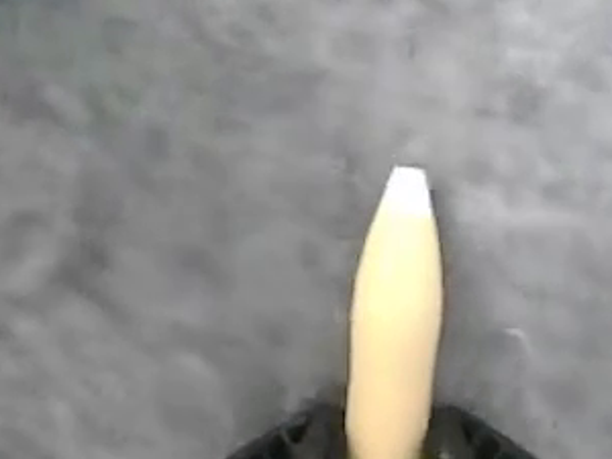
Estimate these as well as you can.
Q: The point at (82, 82) is how far from the camera (centimetres)? A rough figure will do. Number only.
A: 12
Q: The cream pen located at (392, 311) is how far from the camera (centimetres)? A rough figure will do. Number only.
A: 11
Q: The point at (158, 288) is how far from the camera (centimetres)? A rough figure will do. Number only.
A: 12
Q: The point at (490, 409) is how far from the camera (centimetres)? A rough figure will do. Number only.
A: 11
Q: The point at (227, 327) is how far from the camera (centimetres)? A rough figure will do. Number only.
A: 12
Q: The point at (37, 49) is how far from the camera (centimetres)? A rough figure will do. Number only.
A: 12
